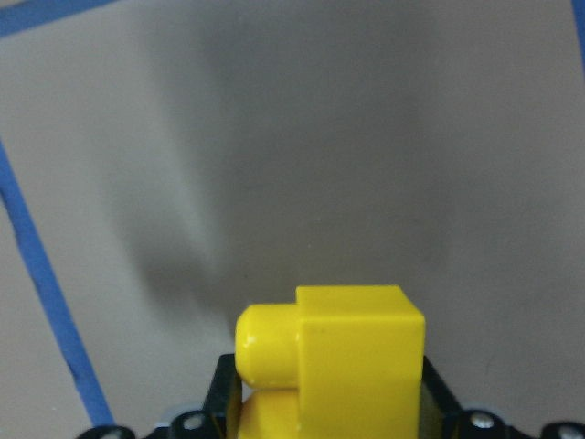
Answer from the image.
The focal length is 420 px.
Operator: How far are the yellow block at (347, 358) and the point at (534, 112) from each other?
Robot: 0.129 m
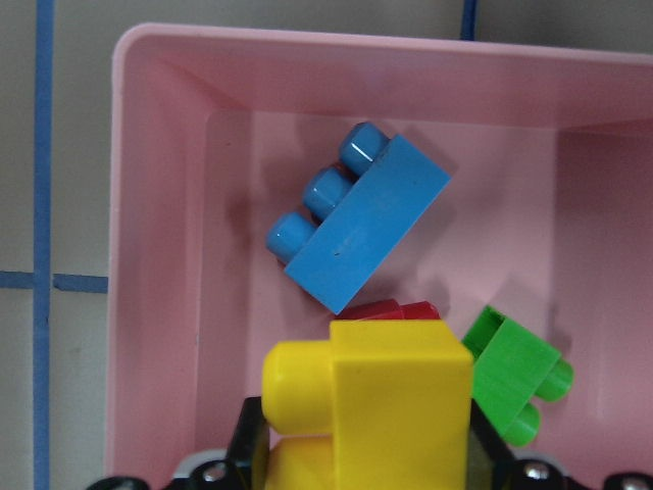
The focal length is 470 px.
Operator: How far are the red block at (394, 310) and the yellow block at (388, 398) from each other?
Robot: 0.137 m
